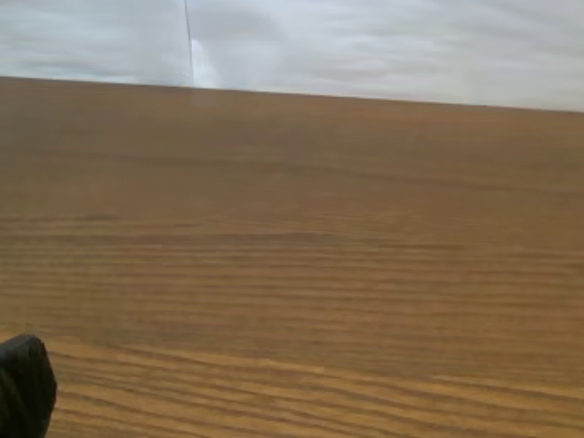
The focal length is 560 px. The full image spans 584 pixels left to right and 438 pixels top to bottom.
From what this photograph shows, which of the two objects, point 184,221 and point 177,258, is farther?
point 184,221

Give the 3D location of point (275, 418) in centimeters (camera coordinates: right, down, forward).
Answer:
(-0.8, 10.1, 28.6)

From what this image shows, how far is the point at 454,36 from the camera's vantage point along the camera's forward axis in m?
0.57

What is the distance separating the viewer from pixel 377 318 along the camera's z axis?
343 millimetres

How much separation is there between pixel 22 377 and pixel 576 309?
0.34 m

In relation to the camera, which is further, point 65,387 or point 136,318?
point 136,318

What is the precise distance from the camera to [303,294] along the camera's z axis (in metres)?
0.36

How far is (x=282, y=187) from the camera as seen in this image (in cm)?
47.3

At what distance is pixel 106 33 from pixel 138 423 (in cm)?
49.5

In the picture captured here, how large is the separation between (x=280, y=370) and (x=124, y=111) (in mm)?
395

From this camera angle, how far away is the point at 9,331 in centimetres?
34.3

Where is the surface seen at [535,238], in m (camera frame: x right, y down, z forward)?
(0.183, 0.015, 0.407)

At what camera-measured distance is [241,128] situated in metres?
0.57

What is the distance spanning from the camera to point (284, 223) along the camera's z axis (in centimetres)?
42.8

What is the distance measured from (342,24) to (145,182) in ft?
0.90

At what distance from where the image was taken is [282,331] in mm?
336

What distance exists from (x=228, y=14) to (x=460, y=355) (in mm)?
449

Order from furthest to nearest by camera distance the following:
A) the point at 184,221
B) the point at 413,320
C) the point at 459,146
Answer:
the point at 459,146, the point at 184,221, the point at 413,320

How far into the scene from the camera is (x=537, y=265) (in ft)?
1.25

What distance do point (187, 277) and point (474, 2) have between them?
40.4 cm

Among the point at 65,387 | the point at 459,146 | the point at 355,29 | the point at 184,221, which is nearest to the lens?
the point at 65,387

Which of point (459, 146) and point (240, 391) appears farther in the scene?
point (459, 146)

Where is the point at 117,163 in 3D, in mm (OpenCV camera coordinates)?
(-157, -50, 511)
